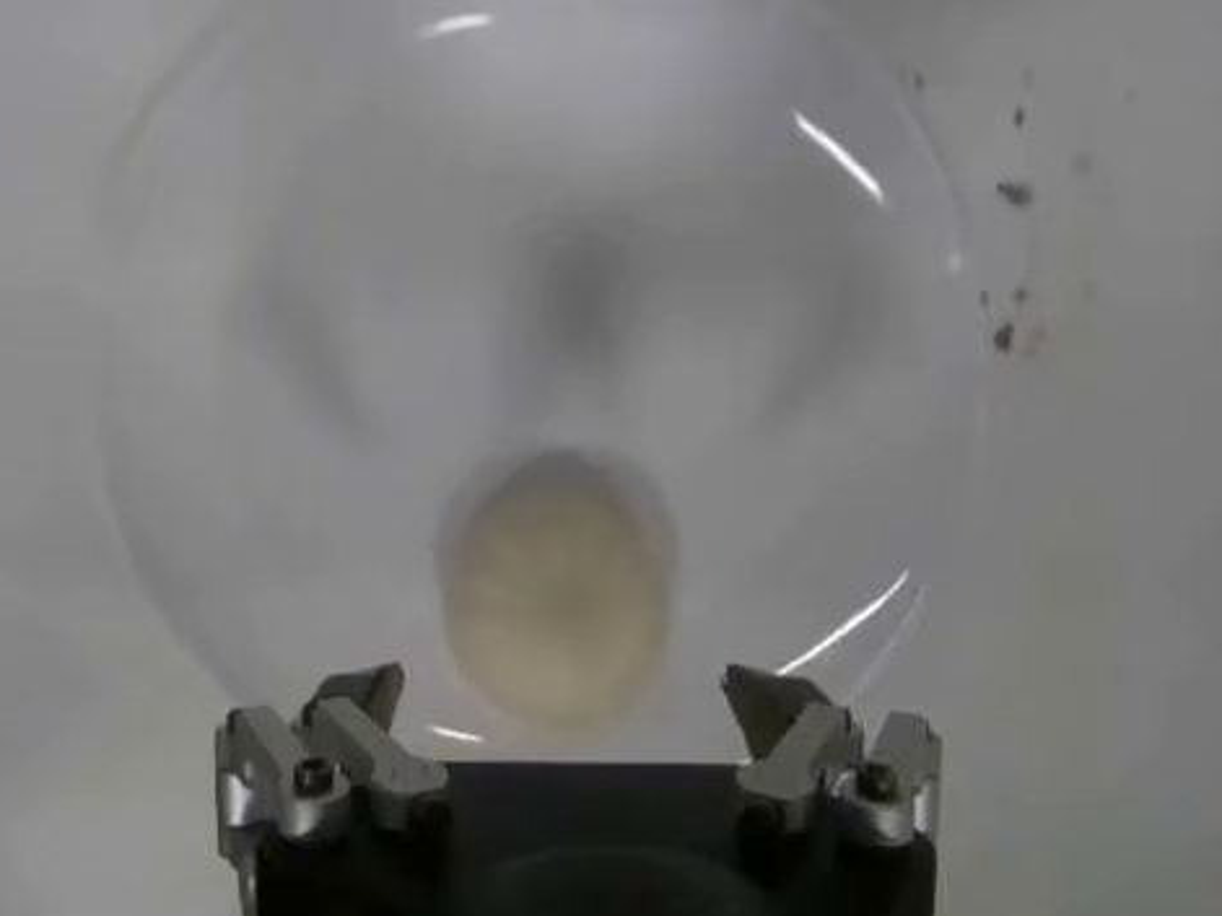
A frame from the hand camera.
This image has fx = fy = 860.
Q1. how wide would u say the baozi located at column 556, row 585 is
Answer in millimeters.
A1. roughly 93 millimeters

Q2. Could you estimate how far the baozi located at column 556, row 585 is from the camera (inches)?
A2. Somewhere near 12.8 inches.

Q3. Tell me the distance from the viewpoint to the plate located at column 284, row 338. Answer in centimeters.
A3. Depth: 30.7 centimeters.

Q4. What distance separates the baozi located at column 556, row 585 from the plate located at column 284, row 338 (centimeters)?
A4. The distance is about 13.4 centimeters.

